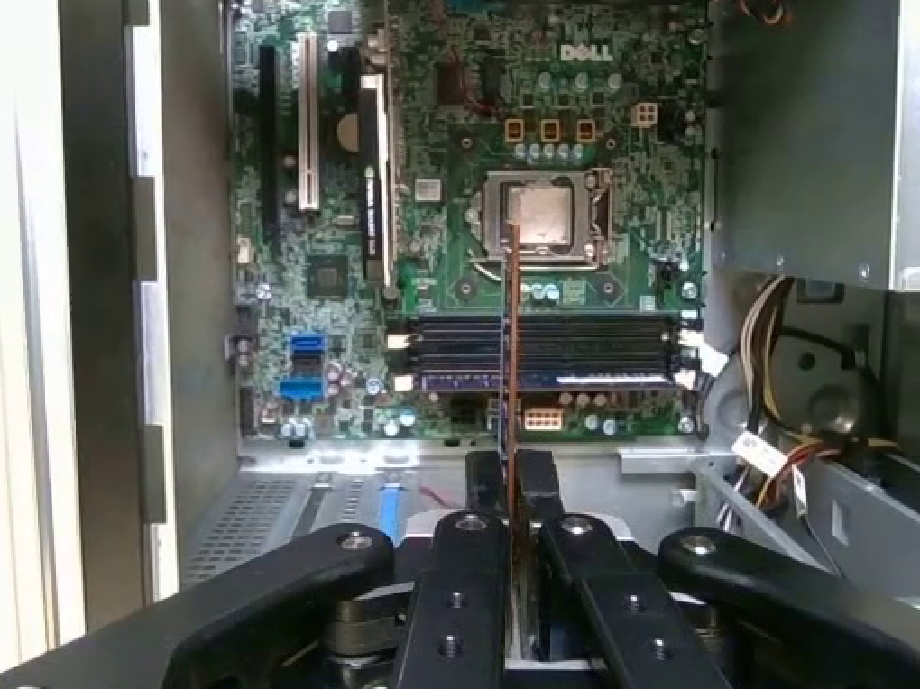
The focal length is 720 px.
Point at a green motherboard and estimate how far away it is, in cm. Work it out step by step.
Pixel: (545, 118)
Opposite edges: (233, 204), (700, 204)
Apparent size = 700 - 233 = 467 px
Real size ≈ 24.4 cm
Distance = focal length · real size / apparent size = 720 · 24.4 / 467 = 37.6 cm
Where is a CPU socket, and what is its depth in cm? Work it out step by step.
Pixel: (561, 208)
Opposite edges: (468, 218), (608, 218)
Apparent size = 608 - 468 = 140 px
Real size ≈ 7.3 cm
Distance = focal length · real size / apparent size = 720 · 7.3 / 140 = 37.5 cm
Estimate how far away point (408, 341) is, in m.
0.364
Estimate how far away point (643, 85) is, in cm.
36.9
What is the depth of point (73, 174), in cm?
21.3
